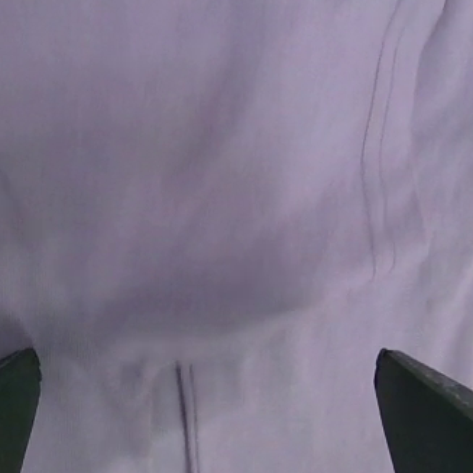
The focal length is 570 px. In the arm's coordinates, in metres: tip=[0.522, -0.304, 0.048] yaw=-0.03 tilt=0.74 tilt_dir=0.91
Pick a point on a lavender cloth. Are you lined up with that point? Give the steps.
Lavender cloth: pixel (200, 171)
Where the gripper would land if lowered straight down: (160, 332)
Gap right in the picture ~ 0.012 m
Gap up in the picture ~ 0.046 m
Picture right, in the arm's axes = (cos(yaw), sin(yaw)) = (cos(-0.03), sin(-0.03)) = (1.000, -0.030)
Picture up, in the arm's axes = (-sin(yaw), cos(yaw)) = (0.030, 1.000)
Move = gap right * picture right + gap up * picture up = 0.012 * (1.000, -0.030) + 0.046 * (0.030, 1.000) = (0.013, 0.046) m
New position = tip + move = (0.522, -0.304) + (0.013, 0.046) = (0.535, -0.258) m
Length of the move = sqrt(0.013**2 + 0.046**2) = 0.048 m
Lined up (within 0.02 m)? 0.048 >= 0.02, so no
